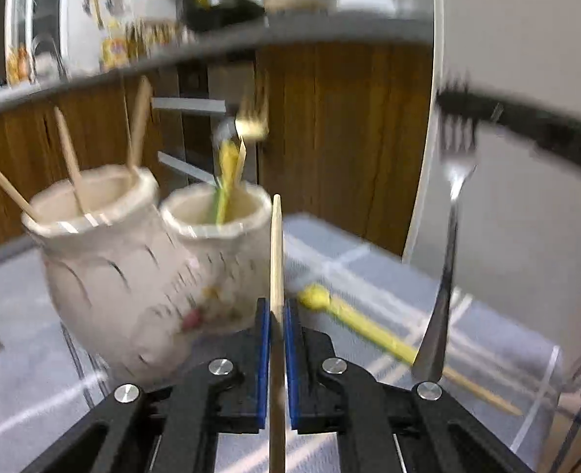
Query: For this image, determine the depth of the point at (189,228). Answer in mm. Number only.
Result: 183
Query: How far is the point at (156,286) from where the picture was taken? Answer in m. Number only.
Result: 0.155
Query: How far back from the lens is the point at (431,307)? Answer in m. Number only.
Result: 0.256
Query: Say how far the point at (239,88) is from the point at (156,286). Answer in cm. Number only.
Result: 62.8
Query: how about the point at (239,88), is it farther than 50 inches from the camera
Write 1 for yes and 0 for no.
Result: 0
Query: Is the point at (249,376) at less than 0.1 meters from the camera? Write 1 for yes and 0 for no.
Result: 1
